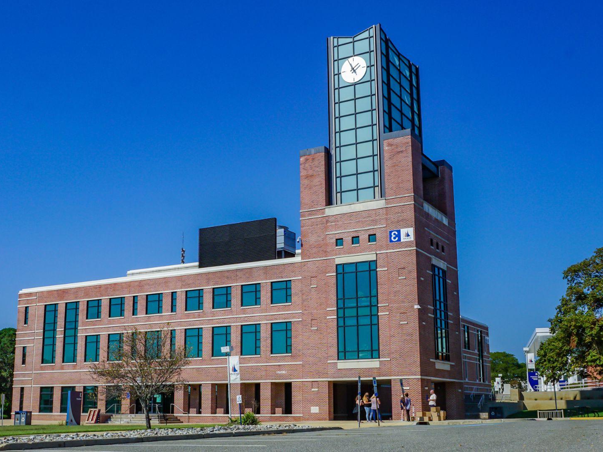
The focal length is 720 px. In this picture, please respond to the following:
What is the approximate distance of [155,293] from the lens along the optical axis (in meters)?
60.9

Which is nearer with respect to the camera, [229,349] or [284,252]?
[229,349]

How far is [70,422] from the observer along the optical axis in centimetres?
5296

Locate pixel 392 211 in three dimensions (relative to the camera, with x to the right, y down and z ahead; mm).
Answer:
(6374, -1013, 51085)

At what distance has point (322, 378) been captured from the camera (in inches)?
2027

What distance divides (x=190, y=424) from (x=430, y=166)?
26.9 m

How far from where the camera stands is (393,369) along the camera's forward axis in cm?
4898

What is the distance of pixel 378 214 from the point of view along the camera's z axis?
2032 inches

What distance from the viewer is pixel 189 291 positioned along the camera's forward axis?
59374mm

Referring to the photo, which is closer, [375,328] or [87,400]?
[375,328]

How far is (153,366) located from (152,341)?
18.4 feet

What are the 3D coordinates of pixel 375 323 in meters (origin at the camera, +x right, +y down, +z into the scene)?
(5.10, 6.77, 50.37)

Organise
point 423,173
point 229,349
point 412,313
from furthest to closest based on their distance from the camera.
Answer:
point 423,173 → point 412,313 → point 229,349

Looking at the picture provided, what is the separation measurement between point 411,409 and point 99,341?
95.5ft

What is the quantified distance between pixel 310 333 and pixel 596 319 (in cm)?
1948

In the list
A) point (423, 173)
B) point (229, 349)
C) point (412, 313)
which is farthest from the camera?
point (423, 173)

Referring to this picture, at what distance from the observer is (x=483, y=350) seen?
69.8m

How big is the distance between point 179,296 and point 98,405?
11690 millimetres

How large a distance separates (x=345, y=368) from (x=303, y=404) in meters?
4.20

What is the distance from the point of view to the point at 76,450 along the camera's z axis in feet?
63.1

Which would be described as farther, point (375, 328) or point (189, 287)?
point (189, 287)

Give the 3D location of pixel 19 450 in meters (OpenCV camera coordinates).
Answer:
(-7.54, 6.02, 19.00)

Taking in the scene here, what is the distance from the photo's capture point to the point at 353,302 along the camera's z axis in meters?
51.5
